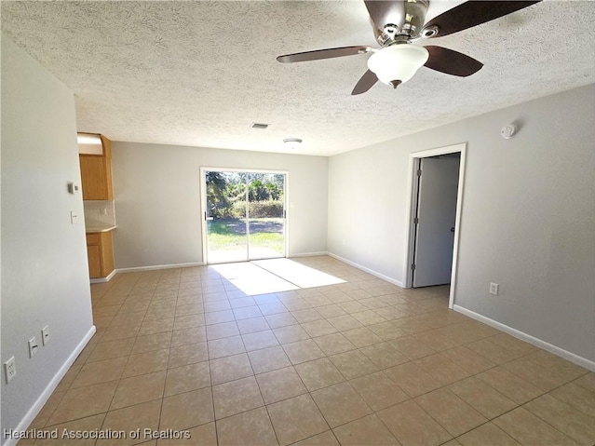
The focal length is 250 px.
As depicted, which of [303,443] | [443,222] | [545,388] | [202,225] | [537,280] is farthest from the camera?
[202,225]

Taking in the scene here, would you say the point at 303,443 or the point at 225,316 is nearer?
the point at 303,443

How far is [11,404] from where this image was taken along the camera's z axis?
1433 mm

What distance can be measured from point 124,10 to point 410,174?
3518mm

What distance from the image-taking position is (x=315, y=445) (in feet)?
4.74

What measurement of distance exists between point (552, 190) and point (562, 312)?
3.55ft

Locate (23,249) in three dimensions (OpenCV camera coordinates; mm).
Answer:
(-1700, 162, 1580)

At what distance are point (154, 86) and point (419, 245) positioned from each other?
3.80 meters

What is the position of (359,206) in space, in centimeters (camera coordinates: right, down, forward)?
(120, -32, 488)

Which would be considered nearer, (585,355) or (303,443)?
(303,443)

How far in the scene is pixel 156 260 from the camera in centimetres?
475

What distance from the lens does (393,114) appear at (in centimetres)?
287

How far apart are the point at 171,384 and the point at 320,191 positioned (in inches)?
185

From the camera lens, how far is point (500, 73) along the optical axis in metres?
1.88

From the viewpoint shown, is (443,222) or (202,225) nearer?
(443,222)

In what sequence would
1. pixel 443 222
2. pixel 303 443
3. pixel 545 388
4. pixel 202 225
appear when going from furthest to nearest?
pixel 202 225 > pixel 443 222 > pixel 545 388 > pixel 303 443

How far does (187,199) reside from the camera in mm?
4831

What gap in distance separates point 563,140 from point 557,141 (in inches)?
1.7

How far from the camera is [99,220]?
4317 mm

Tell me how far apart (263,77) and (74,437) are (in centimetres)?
264

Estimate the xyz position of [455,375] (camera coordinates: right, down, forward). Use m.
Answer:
(1.26, 1.21, 2.02)

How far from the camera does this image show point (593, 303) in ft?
6.77

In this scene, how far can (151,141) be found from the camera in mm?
4300
